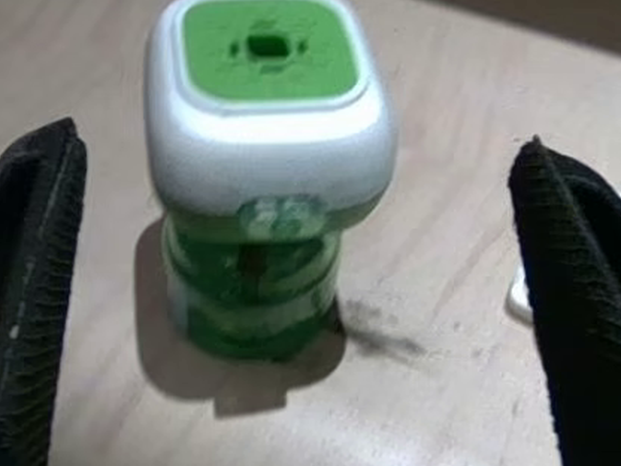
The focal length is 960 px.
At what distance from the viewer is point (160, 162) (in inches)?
7.35

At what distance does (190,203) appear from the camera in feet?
0.610

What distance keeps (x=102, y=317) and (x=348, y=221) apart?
8.4 centimetres

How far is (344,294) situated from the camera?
0.257m

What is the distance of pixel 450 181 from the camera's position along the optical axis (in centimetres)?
29.2

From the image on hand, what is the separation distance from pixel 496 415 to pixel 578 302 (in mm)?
141

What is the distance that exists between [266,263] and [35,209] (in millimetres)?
111

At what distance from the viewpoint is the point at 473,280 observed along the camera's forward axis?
0.266 m

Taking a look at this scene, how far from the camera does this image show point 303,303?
0.229 meters

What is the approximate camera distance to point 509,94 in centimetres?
32.4

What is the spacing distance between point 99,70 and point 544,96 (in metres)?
0.148

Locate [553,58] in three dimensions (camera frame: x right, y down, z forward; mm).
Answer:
(83, -61, 339)

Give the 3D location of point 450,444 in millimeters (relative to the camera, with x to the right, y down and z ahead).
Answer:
(32, 49, 230)

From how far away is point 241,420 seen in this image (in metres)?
0.231

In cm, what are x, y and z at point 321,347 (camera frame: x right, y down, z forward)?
(0.2, 2.8, 24.6)

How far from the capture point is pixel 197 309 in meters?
0.231

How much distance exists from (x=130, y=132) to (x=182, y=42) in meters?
0.102

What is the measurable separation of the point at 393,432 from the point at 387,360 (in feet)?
0.065
